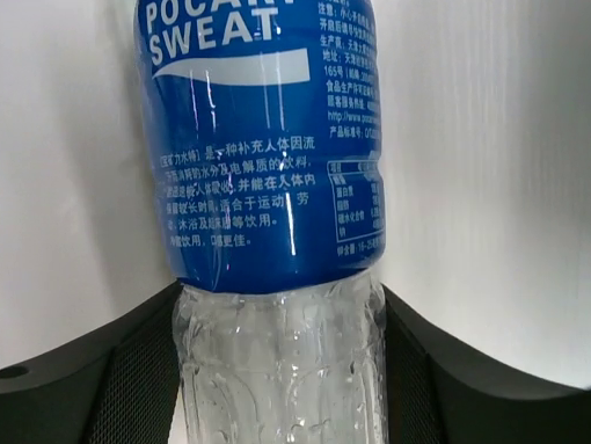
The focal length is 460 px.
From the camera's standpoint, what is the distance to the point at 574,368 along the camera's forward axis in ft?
0.681

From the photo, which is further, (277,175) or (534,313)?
(534,313)

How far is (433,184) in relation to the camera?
18.0cm

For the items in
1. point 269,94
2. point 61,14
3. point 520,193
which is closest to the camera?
point 269,94

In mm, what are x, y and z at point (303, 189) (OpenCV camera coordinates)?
(2, -7, 97)

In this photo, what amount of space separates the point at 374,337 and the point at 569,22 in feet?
0.444

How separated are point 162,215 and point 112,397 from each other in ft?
0.140

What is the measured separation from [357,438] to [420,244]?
99 millimetres

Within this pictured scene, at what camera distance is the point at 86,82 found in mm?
163

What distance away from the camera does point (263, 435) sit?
104mm

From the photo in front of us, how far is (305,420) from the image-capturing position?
10.3 cm

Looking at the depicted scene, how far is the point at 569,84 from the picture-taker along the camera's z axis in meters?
0.168

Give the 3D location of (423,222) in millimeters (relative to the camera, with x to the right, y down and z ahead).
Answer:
(52, 0, 185)

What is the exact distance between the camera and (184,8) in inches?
3.70

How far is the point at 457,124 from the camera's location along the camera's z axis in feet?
0.567

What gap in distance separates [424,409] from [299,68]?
0.071 m

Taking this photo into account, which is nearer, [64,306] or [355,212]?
[355,212]

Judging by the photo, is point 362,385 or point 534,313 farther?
point 534,313

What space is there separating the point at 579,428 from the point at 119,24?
0.556 feet

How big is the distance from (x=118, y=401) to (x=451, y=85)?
150 millimetres

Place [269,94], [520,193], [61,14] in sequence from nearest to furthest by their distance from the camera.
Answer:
[269,94] → [61,14] → [520,193]

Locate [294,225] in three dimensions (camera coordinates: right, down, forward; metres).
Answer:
(0.000, 0.001, 0.096)

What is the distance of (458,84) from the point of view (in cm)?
16.8
